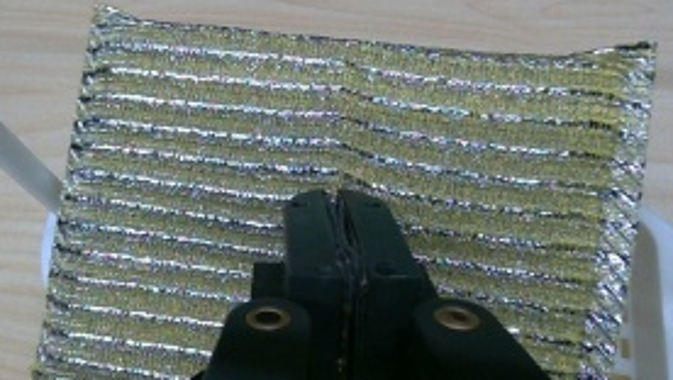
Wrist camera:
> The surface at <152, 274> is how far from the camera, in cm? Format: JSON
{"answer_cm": 11.1}
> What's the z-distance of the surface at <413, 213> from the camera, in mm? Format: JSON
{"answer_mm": 110}
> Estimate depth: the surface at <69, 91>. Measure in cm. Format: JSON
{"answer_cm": 20.3}
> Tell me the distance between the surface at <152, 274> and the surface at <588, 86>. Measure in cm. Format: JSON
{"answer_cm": 9.7}
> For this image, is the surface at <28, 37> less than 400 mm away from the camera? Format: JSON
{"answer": true}
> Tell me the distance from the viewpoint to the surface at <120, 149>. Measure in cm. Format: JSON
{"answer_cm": 11.7}
